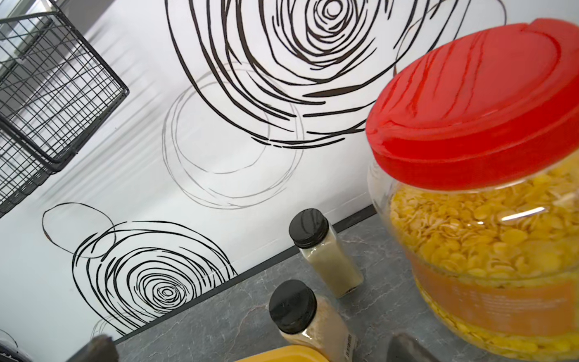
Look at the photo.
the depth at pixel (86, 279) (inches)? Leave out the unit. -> 18.6
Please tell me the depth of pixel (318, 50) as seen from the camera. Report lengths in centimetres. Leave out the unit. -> 33.3
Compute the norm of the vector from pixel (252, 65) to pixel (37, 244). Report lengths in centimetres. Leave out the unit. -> 46.1
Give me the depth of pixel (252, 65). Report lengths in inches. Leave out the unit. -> 13.0
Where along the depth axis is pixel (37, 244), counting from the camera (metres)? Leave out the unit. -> 0.421
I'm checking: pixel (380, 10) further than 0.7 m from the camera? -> no
